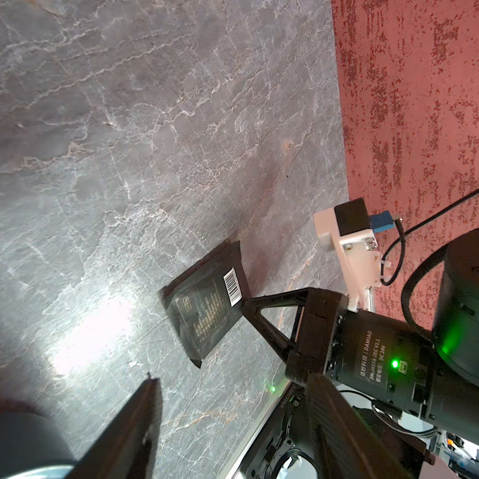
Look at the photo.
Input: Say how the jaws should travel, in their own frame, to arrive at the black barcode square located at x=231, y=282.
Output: 0.3 centimetres to the left, 6.5 centimetres down, 15.3 centimetres forward
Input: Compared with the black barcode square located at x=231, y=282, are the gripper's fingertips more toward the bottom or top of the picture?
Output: bottom
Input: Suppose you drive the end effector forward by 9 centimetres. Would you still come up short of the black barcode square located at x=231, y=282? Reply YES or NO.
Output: YES
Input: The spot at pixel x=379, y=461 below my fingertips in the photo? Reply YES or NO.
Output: YES
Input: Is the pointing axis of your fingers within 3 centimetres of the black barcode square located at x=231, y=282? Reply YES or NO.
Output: NO
